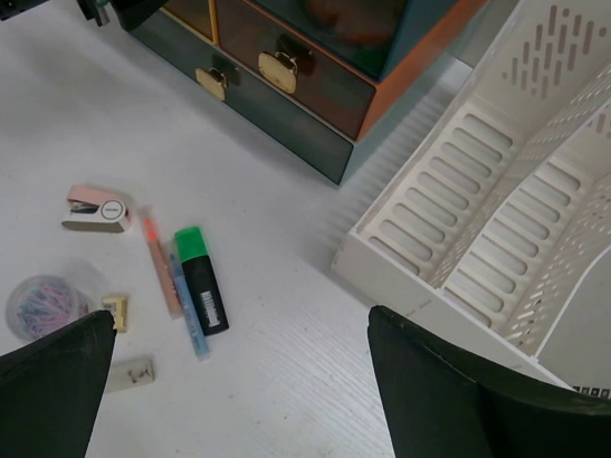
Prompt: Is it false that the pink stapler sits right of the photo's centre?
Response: Yes

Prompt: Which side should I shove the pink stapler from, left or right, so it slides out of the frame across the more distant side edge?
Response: Left

